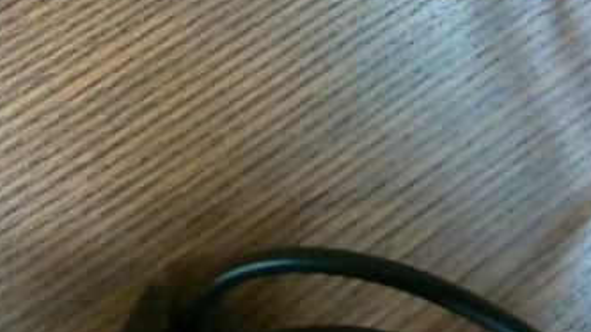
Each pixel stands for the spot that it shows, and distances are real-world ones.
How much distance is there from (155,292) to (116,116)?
0.098ft

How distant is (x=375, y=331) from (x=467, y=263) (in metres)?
0.02

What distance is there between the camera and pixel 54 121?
0.09 m

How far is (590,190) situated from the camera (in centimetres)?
13.2

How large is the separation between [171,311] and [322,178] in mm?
38

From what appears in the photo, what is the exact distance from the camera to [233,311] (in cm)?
10.4

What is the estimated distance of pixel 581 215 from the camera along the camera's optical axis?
13.2 cm

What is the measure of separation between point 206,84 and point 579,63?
0.261ft

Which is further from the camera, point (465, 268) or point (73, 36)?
point (465, 268)

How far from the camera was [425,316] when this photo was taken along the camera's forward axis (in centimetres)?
11.9

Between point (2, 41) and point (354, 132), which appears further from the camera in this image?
point (354, 132)

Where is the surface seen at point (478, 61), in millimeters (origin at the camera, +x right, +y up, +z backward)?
(35, 21, -121)

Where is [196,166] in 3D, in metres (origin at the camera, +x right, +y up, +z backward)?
(-0.018, 0.000, -0.101)

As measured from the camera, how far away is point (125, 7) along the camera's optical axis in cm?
9.4

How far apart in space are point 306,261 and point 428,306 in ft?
0.09

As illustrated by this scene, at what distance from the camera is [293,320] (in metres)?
0.11

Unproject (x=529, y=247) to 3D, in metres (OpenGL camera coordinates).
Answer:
(0.046, -0.016, -0.128)

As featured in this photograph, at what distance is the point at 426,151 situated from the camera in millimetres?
117

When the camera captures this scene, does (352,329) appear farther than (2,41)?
Yes

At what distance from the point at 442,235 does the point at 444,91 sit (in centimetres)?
2.8

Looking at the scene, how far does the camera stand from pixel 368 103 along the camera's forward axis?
112 mm
